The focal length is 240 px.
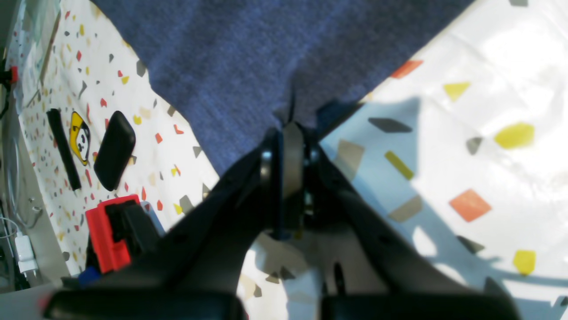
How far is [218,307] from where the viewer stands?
0.04 m

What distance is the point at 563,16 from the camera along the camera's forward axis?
3.00 inches

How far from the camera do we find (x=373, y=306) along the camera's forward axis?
40 mm

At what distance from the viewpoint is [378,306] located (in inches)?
1.57

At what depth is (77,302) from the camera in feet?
0.13

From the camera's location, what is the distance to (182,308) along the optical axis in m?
0.04

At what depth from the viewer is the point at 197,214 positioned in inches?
2.85
